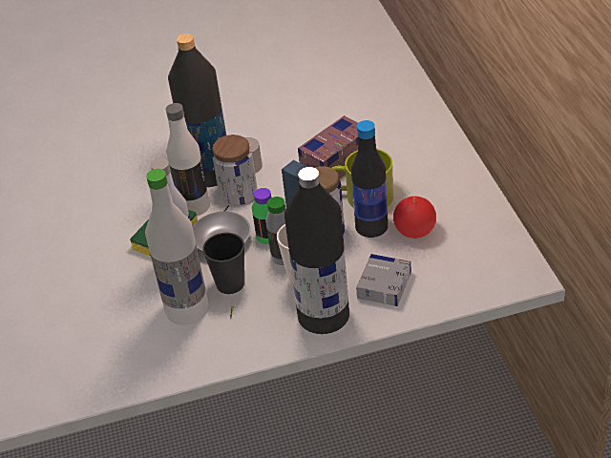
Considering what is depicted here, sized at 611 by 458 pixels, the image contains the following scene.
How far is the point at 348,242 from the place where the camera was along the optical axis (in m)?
1.958

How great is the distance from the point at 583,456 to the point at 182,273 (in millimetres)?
996

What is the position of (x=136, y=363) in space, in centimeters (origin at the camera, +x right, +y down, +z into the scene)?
(-27.9, 22.1, 179.1)

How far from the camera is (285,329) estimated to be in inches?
71.56

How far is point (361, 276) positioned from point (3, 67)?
1092 millimetres

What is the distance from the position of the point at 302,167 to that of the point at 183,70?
0.274 m

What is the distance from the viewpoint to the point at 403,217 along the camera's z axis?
1910 mm

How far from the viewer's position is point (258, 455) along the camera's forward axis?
98.17 inches

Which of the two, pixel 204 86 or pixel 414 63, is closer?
pixel 204 86

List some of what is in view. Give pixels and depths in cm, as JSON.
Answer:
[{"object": "jar", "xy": [234, 170], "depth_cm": 199.1}]

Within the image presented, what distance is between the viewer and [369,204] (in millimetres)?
1908

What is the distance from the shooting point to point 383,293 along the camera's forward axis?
1.824 meters

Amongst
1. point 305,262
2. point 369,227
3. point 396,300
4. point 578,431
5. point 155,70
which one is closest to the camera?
point 305,262

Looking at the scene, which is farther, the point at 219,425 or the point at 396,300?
the point at 219,425

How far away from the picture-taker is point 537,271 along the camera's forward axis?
1867mm

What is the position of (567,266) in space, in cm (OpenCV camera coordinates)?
(50.0, 7.2, 207.8)

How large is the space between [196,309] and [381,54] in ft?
2.734

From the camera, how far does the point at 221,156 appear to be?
197.8cm
